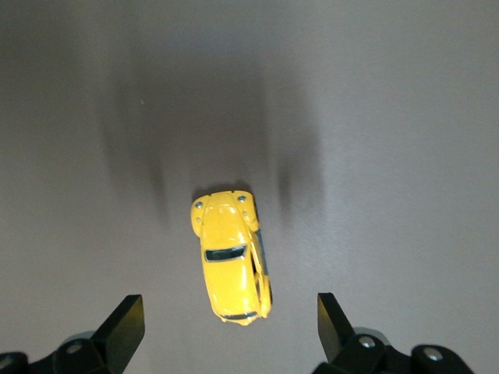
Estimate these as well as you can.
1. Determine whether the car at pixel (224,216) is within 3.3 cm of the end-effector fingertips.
No.
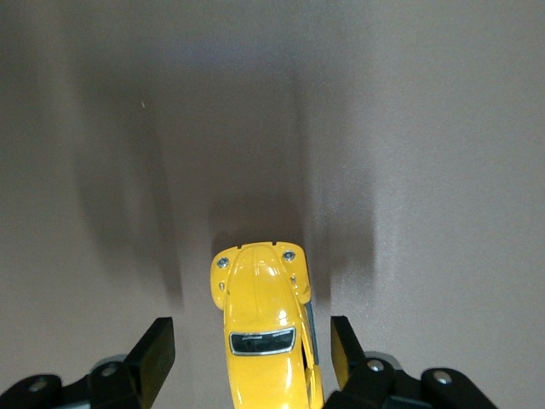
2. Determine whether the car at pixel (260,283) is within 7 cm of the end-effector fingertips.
Yes.
